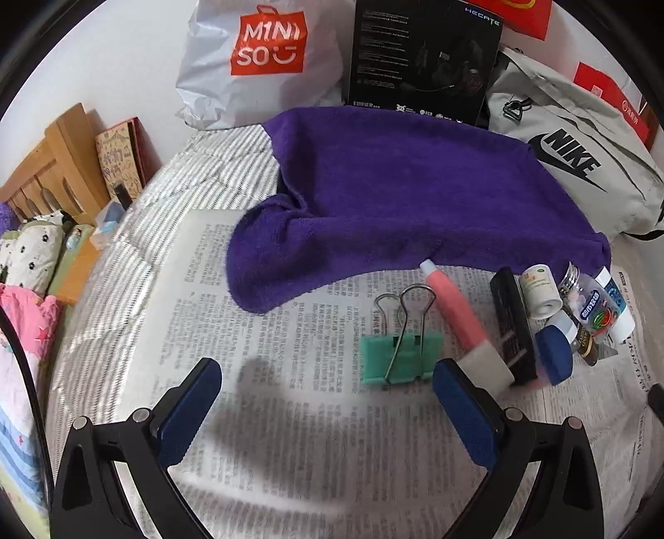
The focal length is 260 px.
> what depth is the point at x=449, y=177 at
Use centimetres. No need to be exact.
22 cm.
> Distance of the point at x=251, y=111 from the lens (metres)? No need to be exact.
0.26 m.
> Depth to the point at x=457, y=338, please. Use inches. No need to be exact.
5 in.
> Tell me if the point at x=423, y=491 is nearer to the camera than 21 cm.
Yes.
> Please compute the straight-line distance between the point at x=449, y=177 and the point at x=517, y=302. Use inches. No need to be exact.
6 in.
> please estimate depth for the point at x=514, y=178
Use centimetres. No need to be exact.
24 cm.
